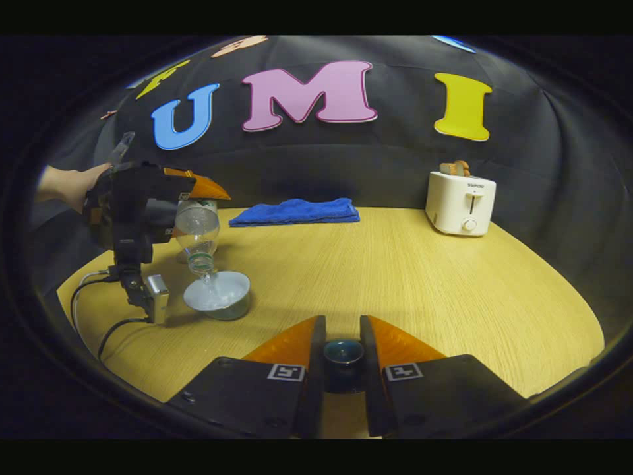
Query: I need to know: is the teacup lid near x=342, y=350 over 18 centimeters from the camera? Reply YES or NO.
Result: NO
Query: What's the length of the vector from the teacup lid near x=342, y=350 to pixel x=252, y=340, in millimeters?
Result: 142 millimeters
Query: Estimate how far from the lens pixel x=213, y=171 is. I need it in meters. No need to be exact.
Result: 0.63 meters
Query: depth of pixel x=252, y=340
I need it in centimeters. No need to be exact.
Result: 20 centimeters
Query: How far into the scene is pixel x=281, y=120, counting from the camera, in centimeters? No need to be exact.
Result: 51 centimeters
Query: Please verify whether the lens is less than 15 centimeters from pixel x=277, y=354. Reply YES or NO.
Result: YES
